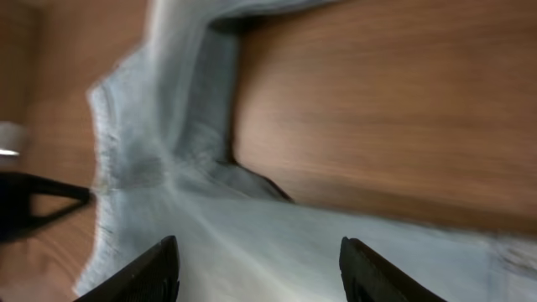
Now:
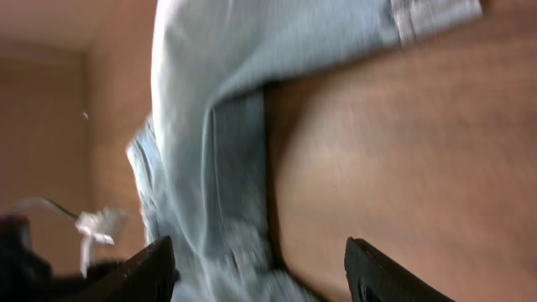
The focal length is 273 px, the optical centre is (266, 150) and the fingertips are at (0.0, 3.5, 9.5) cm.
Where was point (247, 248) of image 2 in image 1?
[210, 146]
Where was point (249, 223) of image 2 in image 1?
[214, 128]
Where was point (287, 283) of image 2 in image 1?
[240, 172]
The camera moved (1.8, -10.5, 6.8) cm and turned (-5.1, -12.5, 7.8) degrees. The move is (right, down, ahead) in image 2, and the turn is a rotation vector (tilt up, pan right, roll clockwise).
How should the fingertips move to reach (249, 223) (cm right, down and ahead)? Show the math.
Same point in image 1: (214, 128)
Lens distortion: small
With the camera's turn undone = (214, 128) rotated by (5.1, 12.5, -7.8) degrees = (270, 107)
Disparity in y = 107 − 223 = -116 px
Pixels from centre = 107 − 150 = -43 px
Depth = (focal length × move down − pixels from centre × move ahead) / disparity = (273 × (-10.5) − (-43) × 6.8) / (-116) = (-2866.5 − (-292.4)) / (-116) = -2574.1 / (-116) = 22.2 cm
Right of the camera = (x − centre x) × depth / focal length = (249 − 266) × 22.2 / 273 = -1.4 cm
Down from the camera = (y − centre y) × depth / focal length = (223 − 150) × 22.2 / 273 = 5.9 cm
From the fingertips = (right, down, depth) − fingertips = (-1.4, 5.9, 22.2) − (0.0, 3.5, 9.5) = (-1.4, 2.4, 12.7) cm
Would the fingertips close on that exact spot? no
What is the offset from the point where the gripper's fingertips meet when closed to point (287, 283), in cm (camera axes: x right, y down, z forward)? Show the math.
Same point in image 1: (240, 172)
Lens distortion: small
With the camera's turn undone = (240, 172) rotated by (5.1, 12.5, -7.8) degrees = (301, 147)
Disparity in y = 147 − 283 = -136 px
Pixels from centre = 147 − 150 = -3 px
Depth = (focal length × move down − pixels from centre × move ahead) / disparity = (273 × (-10.5) − (-3) × 6.8) / (-136) = (-2866.5 − (-20.4)) / (-136) = -2846.1 / (-136) = 20.9 cm
Right of the camera = (x − centre x) × depth / focal length = (287 − 266) × 20.9 / 273 = 1.6 cm
Down from the camera = (y − centre y) × depth / focal length = (283 − 150) × 20.9 / 273 = 10.2 cm
From the fingertips = (right, down, depth) − fingertips = (1.6, 10.2, 20.9) − (0.0, 3.5, 9.5) = (1.6, 6.7, 11.4) cm
Would the fingertips close on that exact spot? no
